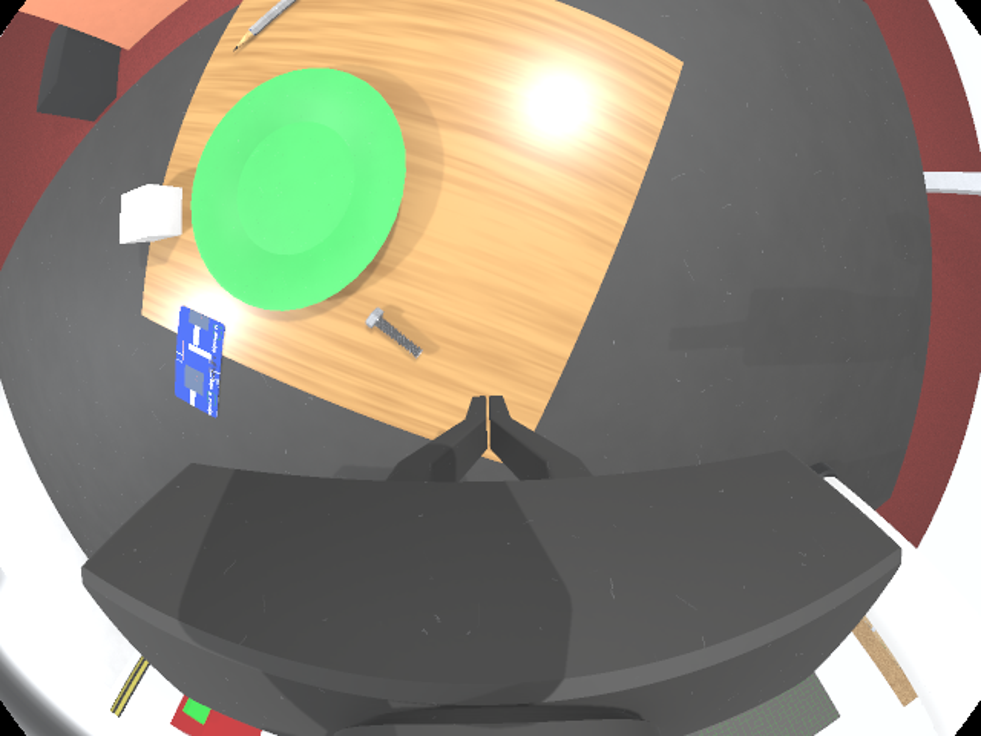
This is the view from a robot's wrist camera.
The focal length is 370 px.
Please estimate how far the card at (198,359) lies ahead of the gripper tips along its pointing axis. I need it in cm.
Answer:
9.1 centimeters
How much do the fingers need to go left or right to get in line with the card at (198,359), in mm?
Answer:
Left 238 millimeters
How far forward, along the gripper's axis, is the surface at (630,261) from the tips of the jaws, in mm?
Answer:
94 millimeters
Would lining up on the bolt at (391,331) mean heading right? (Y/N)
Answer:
N
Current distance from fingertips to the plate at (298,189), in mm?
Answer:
192 millimeters
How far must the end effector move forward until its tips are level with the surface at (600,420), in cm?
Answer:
9.4 centimeters
